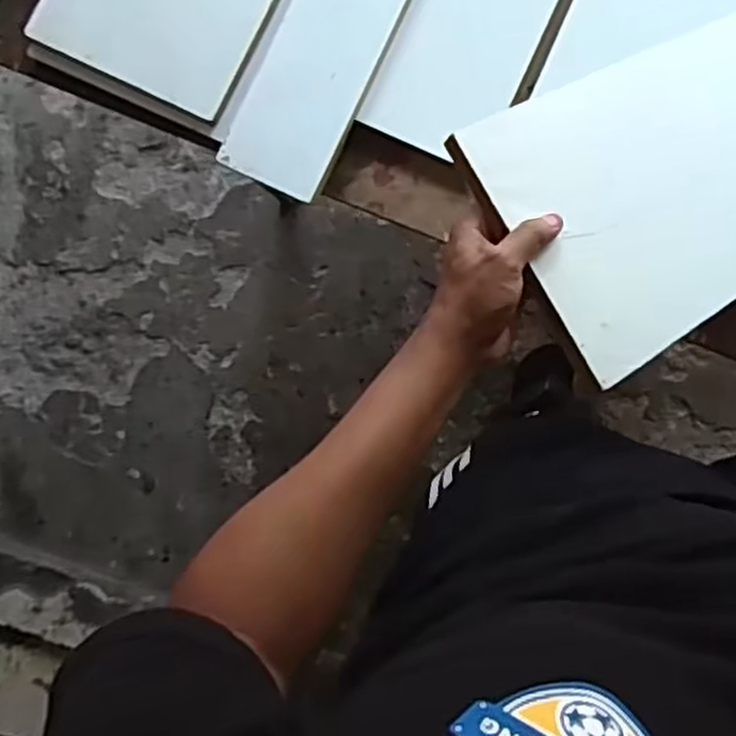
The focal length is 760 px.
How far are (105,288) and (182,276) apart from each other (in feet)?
0.536

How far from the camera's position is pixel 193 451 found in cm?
166.0

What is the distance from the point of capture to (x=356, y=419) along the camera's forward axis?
0.483 metres

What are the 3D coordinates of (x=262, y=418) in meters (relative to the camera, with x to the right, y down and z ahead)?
(-0.208, 0.095, 1.626)

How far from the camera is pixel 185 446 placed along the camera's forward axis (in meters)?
1.666

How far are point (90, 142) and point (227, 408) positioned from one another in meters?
0.634

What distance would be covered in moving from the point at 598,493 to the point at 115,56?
64.1cm

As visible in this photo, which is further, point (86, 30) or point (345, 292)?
point (345, 292)

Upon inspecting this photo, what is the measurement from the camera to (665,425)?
59.30 inches

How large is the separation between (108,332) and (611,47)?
4.120ft

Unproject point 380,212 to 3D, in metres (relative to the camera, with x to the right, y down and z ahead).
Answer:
(0.014, -0.165, 0.788)

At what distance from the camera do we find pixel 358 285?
158.1 cm

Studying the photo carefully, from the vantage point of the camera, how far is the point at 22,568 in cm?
174.6

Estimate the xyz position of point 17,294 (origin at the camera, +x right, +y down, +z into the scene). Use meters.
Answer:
(-0.731, -0.166, 1.706)

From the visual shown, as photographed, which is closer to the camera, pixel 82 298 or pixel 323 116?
pixel 323 116

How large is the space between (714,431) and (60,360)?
1365 millimetres

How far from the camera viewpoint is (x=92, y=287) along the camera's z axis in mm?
1669

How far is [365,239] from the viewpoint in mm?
1563

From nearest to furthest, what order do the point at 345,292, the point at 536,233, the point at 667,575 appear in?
the point at 667,575 → the point at 536,233 → the point at 345,292

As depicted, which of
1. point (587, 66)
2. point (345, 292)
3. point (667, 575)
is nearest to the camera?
point (667, 575)

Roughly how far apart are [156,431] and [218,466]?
0.502 feet

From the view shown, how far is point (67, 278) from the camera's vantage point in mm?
1669
